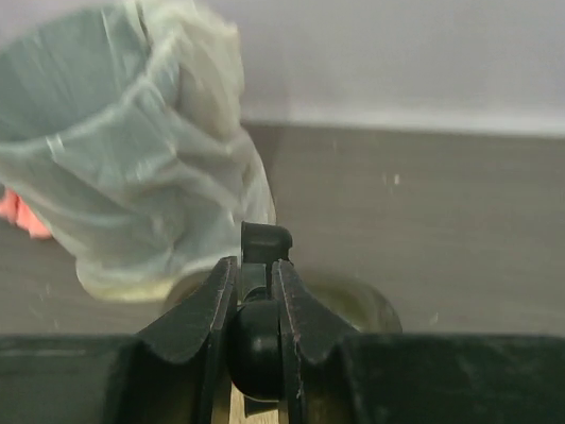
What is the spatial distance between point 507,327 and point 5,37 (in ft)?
3.028

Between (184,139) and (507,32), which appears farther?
(507,32)

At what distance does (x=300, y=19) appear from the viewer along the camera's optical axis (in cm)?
59.2

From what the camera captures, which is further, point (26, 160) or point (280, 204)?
point (280, 204)

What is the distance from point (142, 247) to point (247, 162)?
189 millimetres

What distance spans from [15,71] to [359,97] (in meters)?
0.479

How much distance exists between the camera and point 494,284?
19.15 inches

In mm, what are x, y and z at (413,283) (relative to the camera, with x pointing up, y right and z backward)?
(-85, 155, -502)

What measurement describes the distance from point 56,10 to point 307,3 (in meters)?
0.422

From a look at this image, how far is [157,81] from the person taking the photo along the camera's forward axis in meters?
0.372

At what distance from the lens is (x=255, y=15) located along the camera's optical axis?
0.602 metres

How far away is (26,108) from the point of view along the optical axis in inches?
18.47

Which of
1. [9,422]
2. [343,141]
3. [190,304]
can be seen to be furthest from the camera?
[343,141]

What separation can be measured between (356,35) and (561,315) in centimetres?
42.9

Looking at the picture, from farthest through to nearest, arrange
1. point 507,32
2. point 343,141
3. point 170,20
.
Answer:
point 343,141, point 507,32, point 170,20

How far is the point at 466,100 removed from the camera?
0.633m

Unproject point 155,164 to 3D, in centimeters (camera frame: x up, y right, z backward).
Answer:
(4.4, -11.8, -38.1)

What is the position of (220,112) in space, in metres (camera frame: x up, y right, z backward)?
(0.112, -0.070, -0.468)

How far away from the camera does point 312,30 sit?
60.1cm

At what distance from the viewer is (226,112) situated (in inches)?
18.85

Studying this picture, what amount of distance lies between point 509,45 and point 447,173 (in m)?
0.180

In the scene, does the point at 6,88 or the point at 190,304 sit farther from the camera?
the point at 6,88

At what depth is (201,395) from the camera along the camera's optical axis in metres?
0.059
